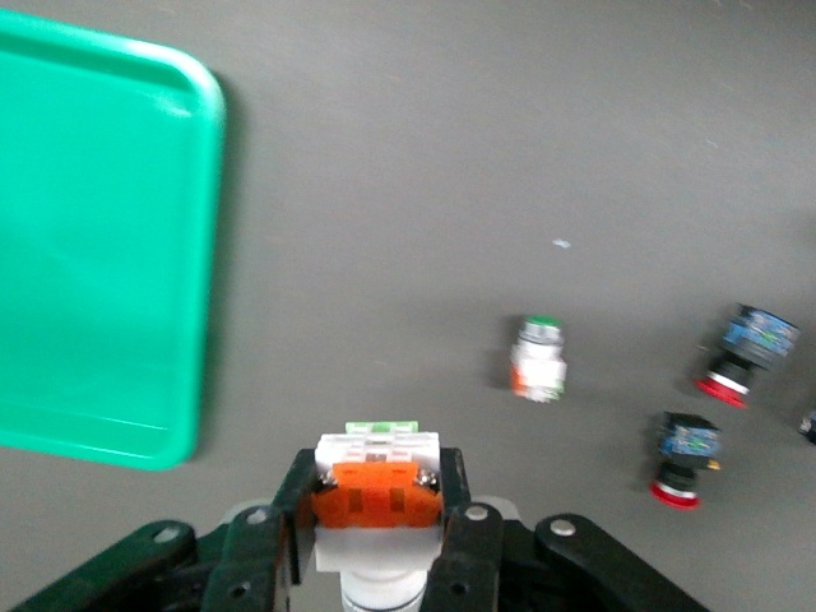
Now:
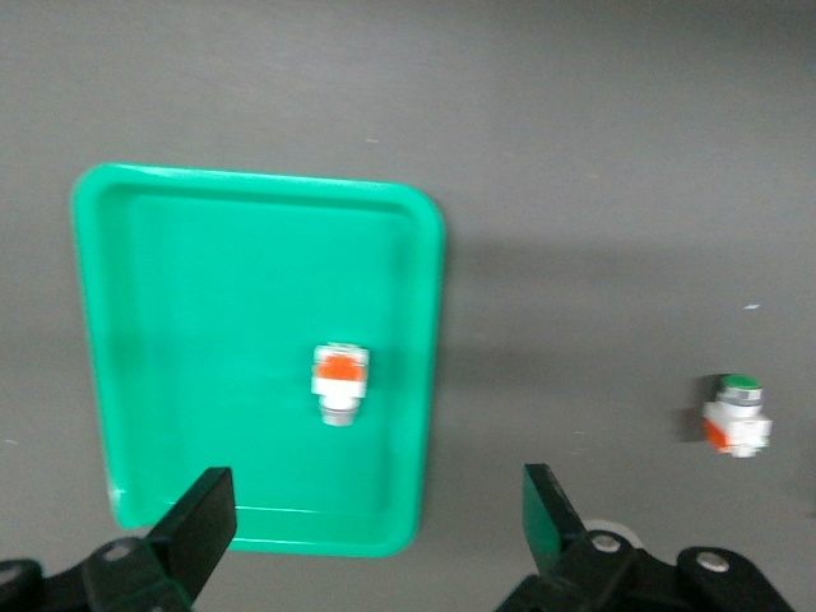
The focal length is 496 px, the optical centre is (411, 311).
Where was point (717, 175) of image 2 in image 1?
[522, 93]
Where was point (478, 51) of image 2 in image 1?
out of view
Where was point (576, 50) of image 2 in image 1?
out of view
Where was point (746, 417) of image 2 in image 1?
[543, 357]
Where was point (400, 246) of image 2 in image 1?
[191, 130]
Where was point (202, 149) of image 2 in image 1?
out of view
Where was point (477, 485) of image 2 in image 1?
[272, 410]
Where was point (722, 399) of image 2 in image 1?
[522, 337]
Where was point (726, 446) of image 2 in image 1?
[524, 389]
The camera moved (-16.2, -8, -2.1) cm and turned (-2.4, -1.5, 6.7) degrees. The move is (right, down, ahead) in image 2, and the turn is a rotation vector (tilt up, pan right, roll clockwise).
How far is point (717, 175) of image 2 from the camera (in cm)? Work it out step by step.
In image 1: (522, 93)
Lens distortion: small
With the camera's turn undone = (522, 93) rotated by (2.4, 1.5, -6.7) degrees = (510, 54)
Disparity in x = 510 − 717 = -207 px
Pixels from centre = 510 − 411 = 99 px
Depth = (focal length × move right − pixels from centre × move ahead) / disparity = (496 × (-16.2) − 99 × (-2.1)) / (-207) = (-8035.2 − (-207.9)) / (-207) = -7827.3 / (-207) = 37.8 cm
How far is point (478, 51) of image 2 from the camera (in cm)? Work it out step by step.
In image 1: out of view, so can't triangulate
Depth ≈ 34.4 cm
